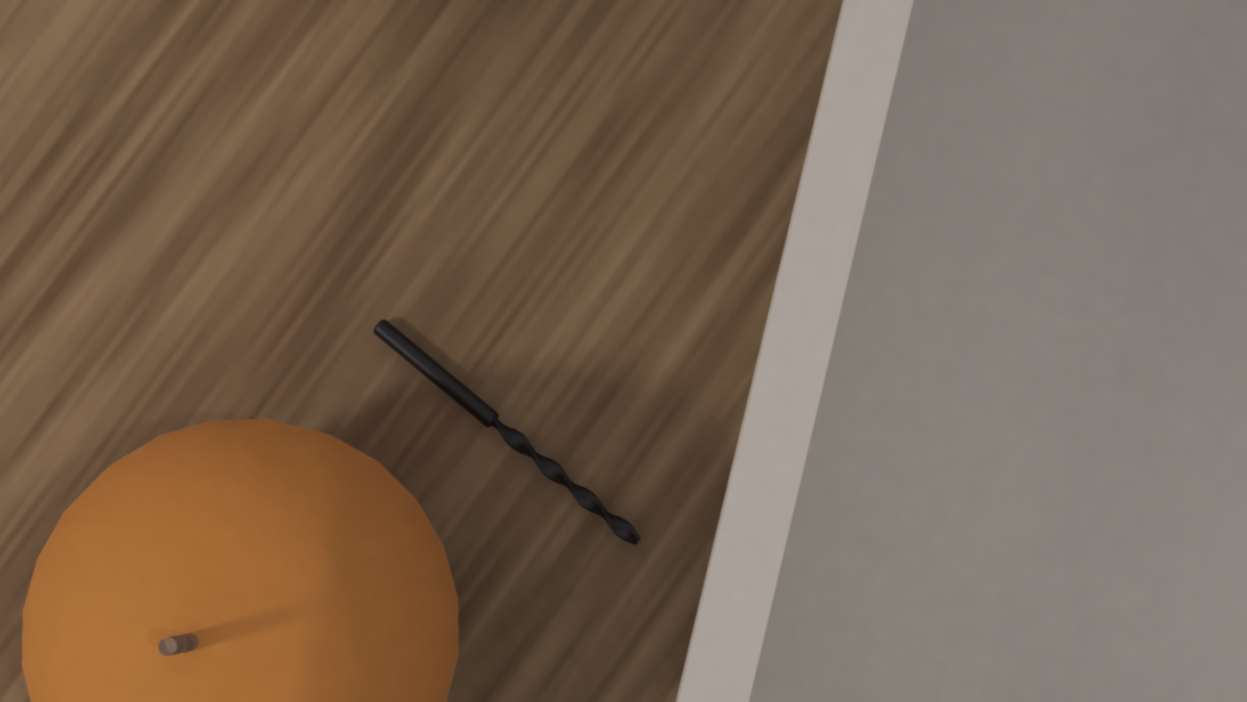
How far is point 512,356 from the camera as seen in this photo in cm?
31.3

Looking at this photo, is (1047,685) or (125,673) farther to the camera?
(1047,685)

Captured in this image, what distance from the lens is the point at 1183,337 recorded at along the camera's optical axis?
30.5 centimetres

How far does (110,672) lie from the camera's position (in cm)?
25.2

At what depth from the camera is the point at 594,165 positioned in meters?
0.32

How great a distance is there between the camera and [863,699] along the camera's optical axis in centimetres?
30.1

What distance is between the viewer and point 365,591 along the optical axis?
0.26m

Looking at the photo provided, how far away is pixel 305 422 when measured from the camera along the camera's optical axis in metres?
0.31

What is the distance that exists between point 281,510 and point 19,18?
0.12 metres

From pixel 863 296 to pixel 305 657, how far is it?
114mm

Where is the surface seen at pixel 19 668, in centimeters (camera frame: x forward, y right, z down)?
(31.2, -10.4, 5.5)

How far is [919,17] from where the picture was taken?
1.026ft

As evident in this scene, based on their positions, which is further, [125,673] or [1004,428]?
[1004,428]

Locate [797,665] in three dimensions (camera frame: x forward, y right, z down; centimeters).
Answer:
(30.2, 2.9, 5.2)

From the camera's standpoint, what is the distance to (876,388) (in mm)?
306

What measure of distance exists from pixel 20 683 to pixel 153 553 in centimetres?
7.5

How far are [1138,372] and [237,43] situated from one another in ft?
0.55

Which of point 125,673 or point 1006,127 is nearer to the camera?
point 125,673

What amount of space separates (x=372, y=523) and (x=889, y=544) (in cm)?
9.0

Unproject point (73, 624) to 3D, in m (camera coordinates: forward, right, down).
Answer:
(0.255, -0.077, 0.038)
